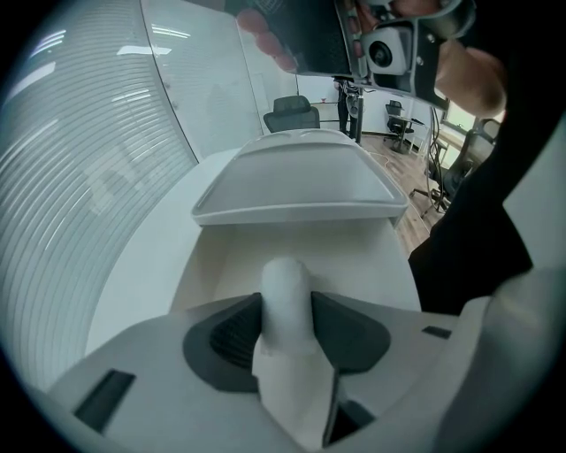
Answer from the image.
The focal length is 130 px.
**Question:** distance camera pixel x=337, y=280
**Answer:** 5.6 inches

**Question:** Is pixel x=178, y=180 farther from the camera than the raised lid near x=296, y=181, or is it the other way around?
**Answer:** Pixel x=178, y=180

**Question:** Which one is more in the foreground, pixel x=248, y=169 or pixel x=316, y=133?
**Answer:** Pixel x=248, y=169

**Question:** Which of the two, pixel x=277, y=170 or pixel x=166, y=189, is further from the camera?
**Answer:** Pixel x=166, y=189

